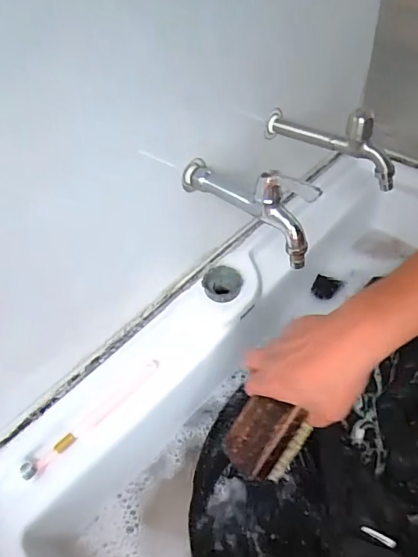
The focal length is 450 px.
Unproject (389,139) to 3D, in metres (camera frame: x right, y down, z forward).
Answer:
(0.402, -0.310, 0.995)

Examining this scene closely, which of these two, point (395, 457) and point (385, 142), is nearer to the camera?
point (395, 457)

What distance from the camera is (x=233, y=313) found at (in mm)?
589

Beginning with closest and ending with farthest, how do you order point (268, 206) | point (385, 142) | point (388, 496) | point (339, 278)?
point (268, 206) → point (388, 496) → point (339, 278) → point (385, 142)

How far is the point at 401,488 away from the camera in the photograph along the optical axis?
1.700 feet

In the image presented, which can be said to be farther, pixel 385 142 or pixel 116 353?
pixel 385 142

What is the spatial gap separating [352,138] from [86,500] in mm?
538

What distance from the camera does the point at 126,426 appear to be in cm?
52.0

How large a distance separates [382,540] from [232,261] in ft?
1.202

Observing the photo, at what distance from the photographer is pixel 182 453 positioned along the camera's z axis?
0.578m

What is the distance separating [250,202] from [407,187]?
0.396m

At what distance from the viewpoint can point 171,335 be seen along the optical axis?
574 millimetres

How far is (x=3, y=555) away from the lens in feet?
1.409

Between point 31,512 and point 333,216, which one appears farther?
point 333,216

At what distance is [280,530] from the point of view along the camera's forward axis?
0.510 metres

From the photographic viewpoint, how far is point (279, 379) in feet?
1.300

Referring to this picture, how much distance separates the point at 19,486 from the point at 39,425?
0.063 m

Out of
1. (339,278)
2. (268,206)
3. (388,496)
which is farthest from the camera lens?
(339,278)

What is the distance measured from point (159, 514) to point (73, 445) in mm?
137

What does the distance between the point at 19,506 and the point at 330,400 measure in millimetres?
332

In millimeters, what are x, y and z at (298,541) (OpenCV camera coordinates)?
(101, 296, 501)

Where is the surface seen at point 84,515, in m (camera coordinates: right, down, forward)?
(-0.149, 0.286, 0.537)

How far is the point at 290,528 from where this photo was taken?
0.511 metres
